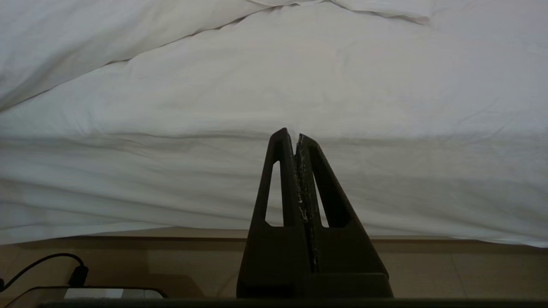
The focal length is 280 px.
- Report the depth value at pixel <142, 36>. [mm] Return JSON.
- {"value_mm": 354}
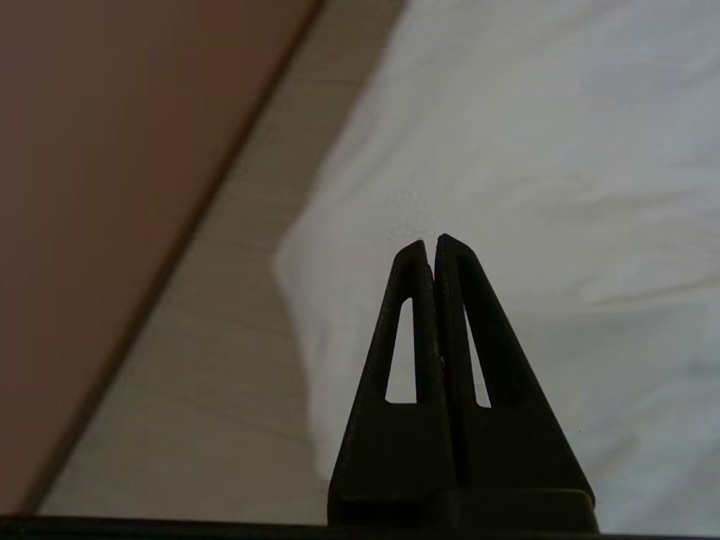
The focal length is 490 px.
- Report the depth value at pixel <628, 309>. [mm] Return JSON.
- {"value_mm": 310}
